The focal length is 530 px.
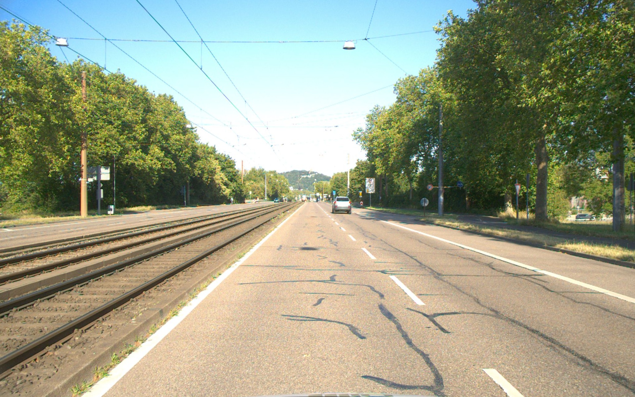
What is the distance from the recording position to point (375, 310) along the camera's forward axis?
736cm

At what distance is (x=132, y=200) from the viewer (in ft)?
260

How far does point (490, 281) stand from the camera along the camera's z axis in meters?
10.2

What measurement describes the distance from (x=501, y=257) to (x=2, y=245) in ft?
51.5

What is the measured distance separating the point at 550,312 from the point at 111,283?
7891mm

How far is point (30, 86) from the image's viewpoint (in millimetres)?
39404

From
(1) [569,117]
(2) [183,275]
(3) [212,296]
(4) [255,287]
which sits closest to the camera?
(3) [212,296]

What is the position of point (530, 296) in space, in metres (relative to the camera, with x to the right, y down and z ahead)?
(3.36, 1.56, 8.62)

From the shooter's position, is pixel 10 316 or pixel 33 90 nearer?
pixel 10 316

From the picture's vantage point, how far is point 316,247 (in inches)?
644

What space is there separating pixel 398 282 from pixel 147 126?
218 ft

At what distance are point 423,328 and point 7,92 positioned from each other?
133 feet

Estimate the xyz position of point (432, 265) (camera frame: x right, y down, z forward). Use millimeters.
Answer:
(2569, 1566, 12519)

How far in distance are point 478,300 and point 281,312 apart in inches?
126

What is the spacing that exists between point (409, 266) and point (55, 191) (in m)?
61.6

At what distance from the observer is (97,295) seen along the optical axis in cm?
910

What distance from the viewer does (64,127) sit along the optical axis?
144 feet

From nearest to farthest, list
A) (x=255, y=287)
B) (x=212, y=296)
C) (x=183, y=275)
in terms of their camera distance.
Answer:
(x=212, y=296), (x=255, y=287), (x=183, y=275)

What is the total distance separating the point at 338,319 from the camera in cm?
688

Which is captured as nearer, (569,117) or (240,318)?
(240,318)

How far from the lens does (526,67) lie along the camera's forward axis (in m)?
20.3

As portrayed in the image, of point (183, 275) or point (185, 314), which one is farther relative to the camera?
point (183, 275)

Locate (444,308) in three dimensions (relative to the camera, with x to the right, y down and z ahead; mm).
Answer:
(1717, 1529, 7566)
